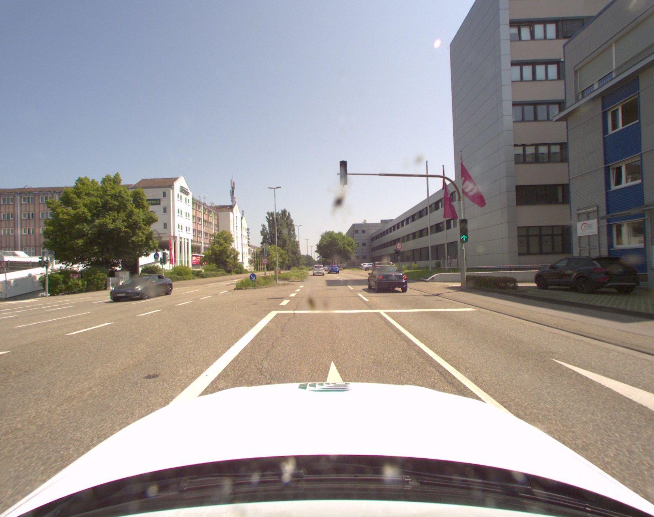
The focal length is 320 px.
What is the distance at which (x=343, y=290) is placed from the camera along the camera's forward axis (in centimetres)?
1880

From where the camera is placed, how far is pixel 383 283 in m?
15.9

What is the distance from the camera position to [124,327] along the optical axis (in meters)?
8.25

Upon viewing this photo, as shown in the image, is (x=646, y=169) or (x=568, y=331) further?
(x=646, y=169)

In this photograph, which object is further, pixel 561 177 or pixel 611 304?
pixel 561 177

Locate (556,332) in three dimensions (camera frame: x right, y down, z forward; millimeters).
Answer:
(4865, 1556, 6839)

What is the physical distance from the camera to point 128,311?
12.4 meters

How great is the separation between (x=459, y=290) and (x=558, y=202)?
16.4 m

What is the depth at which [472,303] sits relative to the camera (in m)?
11.5

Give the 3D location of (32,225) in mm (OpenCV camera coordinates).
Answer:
(-54671, -5909, 57467)

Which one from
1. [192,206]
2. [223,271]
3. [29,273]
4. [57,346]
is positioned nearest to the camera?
[57,346]

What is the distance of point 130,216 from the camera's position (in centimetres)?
2806

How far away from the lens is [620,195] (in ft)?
52.7

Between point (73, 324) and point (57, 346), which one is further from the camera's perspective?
point (73, 324)

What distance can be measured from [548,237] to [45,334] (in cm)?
3065

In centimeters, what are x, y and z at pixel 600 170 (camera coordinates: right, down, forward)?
(1431, -455, 1702)

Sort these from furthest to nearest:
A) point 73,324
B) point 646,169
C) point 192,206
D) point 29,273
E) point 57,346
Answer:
point 192,206 → point 29,273 → point 646,169 → point 73,324 → point 57,346

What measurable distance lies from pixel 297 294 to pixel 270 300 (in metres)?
2.94

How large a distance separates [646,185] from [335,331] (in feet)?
55.3

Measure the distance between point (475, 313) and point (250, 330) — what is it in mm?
6640

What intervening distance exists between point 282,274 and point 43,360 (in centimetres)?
2834

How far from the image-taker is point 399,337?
6626 millimetres

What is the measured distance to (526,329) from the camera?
23.8 ft
